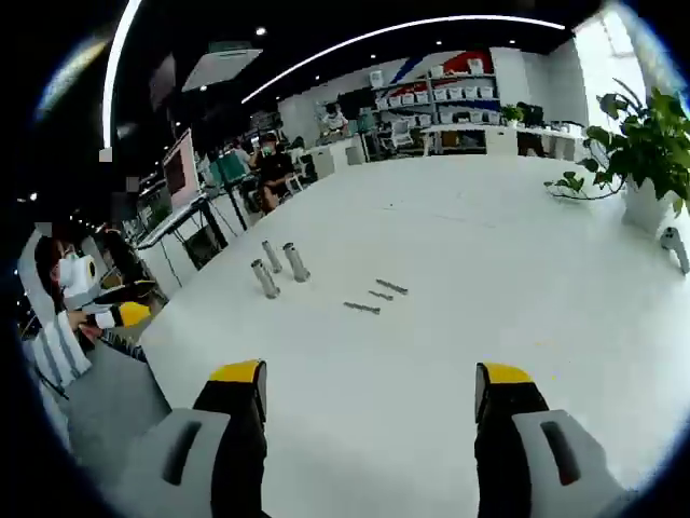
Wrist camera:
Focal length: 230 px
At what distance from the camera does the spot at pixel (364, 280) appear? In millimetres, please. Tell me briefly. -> Its depth is about 345 millimetres.
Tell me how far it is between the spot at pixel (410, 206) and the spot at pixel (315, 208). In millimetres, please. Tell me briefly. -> ~248 millimetres
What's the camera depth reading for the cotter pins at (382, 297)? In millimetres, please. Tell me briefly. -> Estimated at 312 millimetres.
